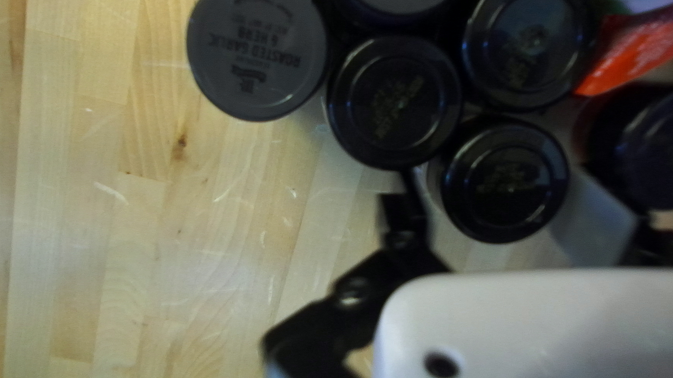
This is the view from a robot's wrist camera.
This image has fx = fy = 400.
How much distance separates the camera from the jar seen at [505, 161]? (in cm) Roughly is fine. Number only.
13
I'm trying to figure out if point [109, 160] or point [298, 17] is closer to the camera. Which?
point [298, 17]
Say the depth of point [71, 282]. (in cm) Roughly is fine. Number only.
25
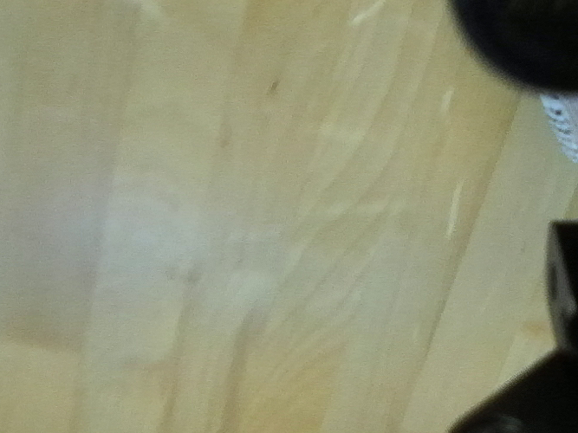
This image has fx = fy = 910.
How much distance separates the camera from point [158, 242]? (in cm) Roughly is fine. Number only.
30
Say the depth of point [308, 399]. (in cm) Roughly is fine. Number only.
33
